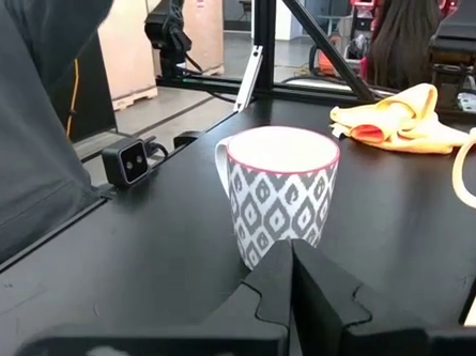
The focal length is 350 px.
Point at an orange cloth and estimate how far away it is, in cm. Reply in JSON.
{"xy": [395, 124], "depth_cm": 53.1}
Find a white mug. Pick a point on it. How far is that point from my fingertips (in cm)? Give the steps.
Where the fingertips would meet: pixel (286, 254), depth ≈ 10.9 cm
White mug: pixel (276, 160), depth ≈ 24.8 cm
Ahead = object depth - fingertip depth = 24.8 - 10.9 = 13.9 cm
Right of the fingertips ≈ 0.6 cm
Down from the fingertips ≈ -4.3 cm
Total distance = √(ahead² + right² + down²) = √(13.9² + 0.6² + (-4.3)²) = 14.6 cm
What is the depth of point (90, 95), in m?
2.525
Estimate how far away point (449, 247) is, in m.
0.328
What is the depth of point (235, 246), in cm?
32.8
